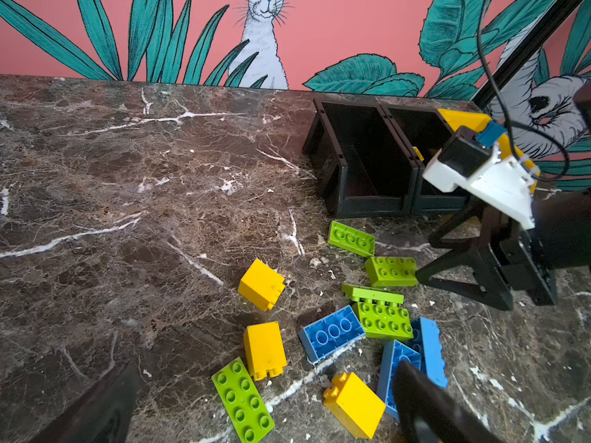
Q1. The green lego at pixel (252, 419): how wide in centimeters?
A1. About 3 centimeters.

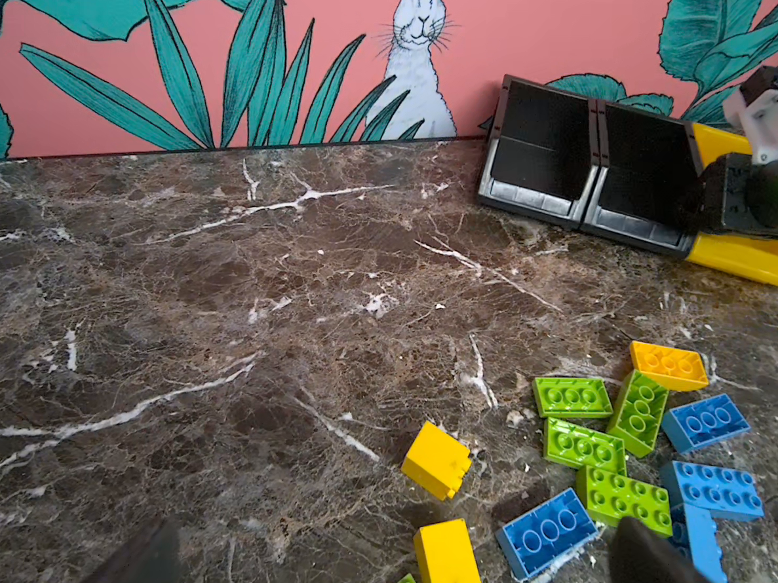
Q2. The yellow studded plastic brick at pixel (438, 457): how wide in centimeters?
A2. About 4 centimeters.

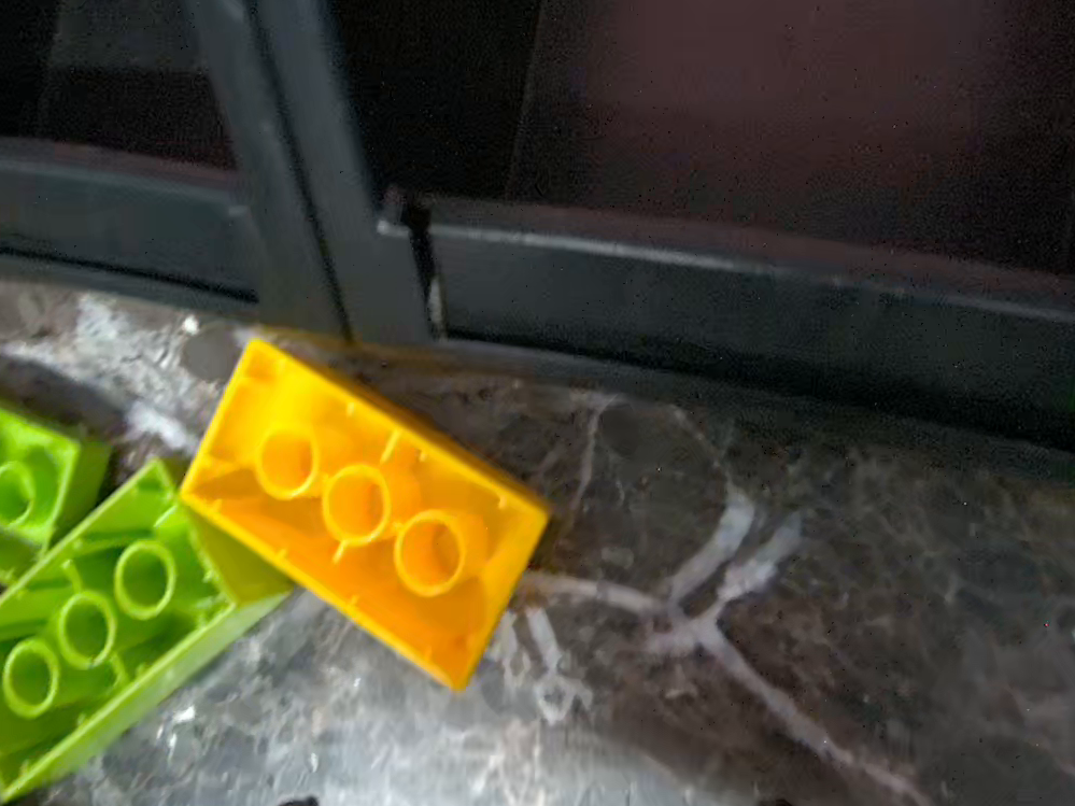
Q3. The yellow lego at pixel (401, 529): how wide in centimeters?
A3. About 3 centimeters.

